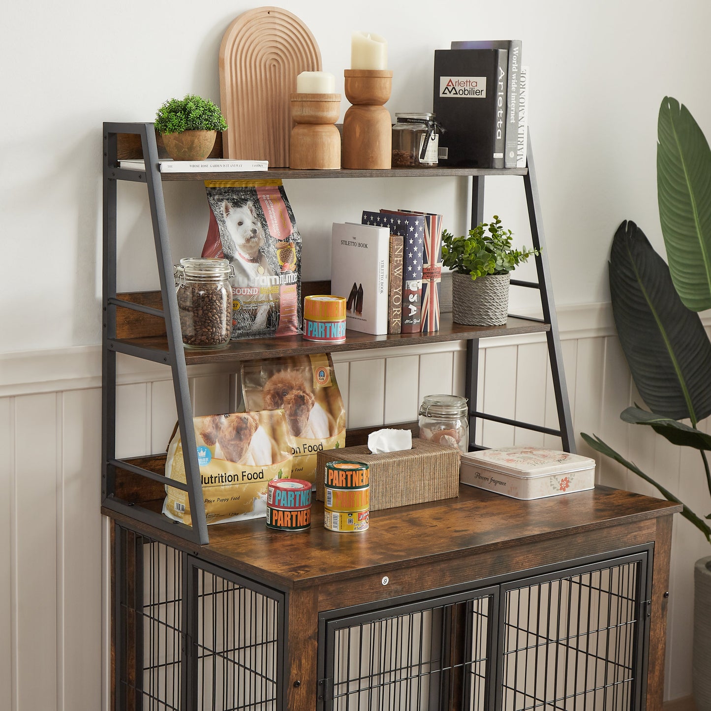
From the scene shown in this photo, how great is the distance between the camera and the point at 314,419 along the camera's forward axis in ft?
14.3

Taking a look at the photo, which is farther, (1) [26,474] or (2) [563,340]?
(2) [563,340]

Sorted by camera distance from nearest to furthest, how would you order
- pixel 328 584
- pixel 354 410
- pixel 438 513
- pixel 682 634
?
pixel 328 584, pixel 438 513, pixel 354 410, pixel 682 634

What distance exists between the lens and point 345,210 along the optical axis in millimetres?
4634

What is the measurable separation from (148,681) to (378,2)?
5.50 ft

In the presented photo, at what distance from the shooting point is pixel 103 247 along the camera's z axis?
395 cm

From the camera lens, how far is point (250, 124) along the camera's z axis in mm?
4133

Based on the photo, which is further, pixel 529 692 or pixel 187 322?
pixel 529 692

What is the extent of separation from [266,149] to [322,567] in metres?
1.13

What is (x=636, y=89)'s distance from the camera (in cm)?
550

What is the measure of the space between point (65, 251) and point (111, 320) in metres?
0.17

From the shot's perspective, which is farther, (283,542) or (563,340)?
(563,340)

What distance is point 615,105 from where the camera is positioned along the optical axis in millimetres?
5434

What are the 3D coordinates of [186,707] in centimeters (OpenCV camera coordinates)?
(-34, 71, 387)

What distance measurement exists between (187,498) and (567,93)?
78.1 inches

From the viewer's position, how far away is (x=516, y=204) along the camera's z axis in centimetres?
520

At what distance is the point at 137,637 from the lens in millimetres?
4246

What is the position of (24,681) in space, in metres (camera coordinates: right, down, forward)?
(-0.70, 0.69, 4.06)

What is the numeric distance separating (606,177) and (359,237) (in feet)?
4.73

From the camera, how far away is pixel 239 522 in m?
3.89

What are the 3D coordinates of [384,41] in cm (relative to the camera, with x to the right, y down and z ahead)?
(6, -68, 412)

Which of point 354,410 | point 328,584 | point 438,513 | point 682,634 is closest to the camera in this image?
point 328,584

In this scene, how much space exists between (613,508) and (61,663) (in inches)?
49.2
